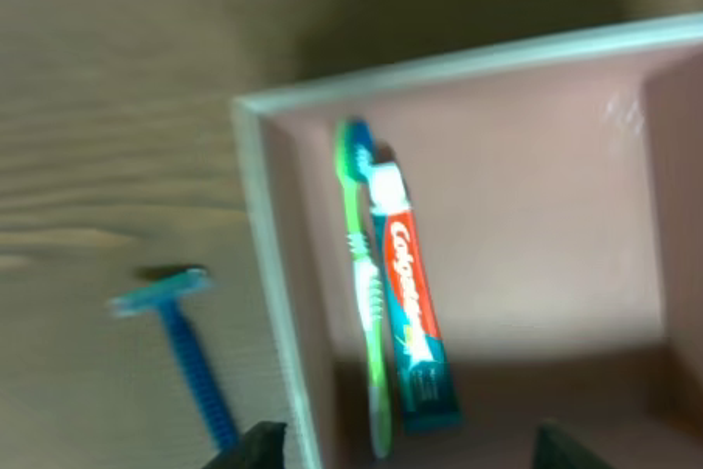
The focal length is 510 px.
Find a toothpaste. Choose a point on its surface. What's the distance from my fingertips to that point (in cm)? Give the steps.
Where the fingertips would meet: at (392, 448), depth ≈ 9.5 cm
Toothpaste: at (430, 407), depth ≈ 28.4 cm
Ahead = object depth - fingertip depth = 28.4 - 9.5 = 18.9 cm
Right of the fingertips ≈ 1.9 cm
Down from the fingertips ≈ 4.4 cm
Distance = sqrt(ahead^2 + right^2 + down^2) = sqrt(18.9^2 + 1.9^2 + 4.4^2) = 19.5 cm
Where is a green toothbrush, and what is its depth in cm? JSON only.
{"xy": [354, 142], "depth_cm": 25.4}
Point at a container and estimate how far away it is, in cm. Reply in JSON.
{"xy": [588, 143], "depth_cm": 27.0}
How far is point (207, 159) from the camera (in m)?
0.272
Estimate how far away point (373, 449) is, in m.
0.288
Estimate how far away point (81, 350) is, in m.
0.287
